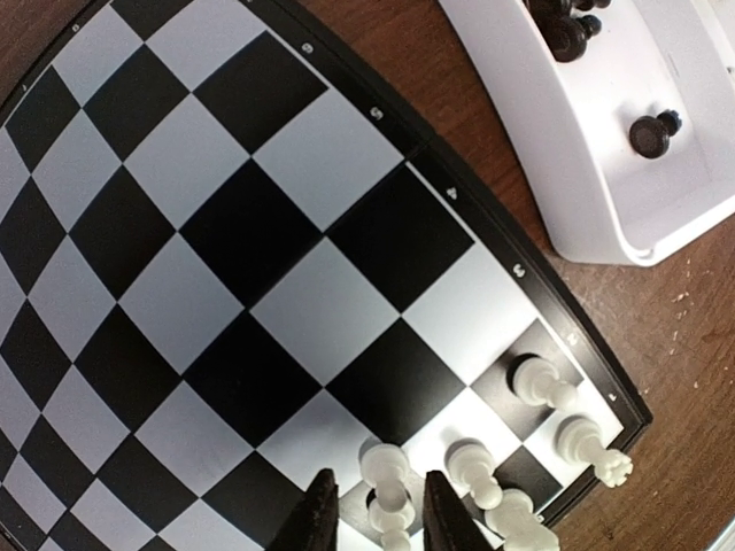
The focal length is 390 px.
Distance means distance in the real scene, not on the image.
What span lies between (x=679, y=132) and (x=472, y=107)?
10.3 cm

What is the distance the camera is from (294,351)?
0.111 metres

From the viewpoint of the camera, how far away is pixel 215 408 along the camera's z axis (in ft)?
0.361

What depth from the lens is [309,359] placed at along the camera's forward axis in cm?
11.2

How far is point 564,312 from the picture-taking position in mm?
118

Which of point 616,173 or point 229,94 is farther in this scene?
point 616,173

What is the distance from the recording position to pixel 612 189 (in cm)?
12.9

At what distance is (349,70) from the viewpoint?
10.7 cm

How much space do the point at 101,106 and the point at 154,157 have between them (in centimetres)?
3.3

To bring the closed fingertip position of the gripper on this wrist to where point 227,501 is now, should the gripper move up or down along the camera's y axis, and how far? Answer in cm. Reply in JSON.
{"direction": "down", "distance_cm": 2.1}

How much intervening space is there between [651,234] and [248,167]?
0.128 meters

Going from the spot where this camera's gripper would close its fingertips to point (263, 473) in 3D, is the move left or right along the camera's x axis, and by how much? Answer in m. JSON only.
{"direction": "left", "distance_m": 0.038}

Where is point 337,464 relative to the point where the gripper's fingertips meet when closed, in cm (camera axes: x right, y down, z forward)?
(-1.4, 0.4, 2.2)

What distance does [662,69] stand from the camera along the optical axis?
12.7 centimetres

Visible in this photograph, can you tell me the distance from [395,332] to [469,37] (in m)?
0.106

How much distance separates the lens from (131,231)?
104mm

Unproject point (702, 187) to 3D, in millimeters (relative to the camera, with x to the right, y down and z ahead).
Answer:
(149, -46, 131)

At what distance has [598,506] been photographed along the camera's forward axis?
0.145 m

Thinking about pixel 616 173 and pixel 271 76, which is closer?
pixel 271 76

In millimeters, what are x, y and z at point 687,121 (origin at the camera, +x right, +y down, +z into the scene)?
(144, -77, 129)

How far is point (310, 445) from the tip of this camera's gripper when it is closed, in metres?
0.030

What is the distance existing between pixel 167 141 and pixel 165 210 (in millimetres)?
22

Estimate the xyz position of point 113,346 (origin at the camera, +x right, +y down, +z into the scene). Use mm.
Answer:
(-87, 19, 106)

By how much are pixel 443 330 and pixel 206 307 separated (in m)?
0.072
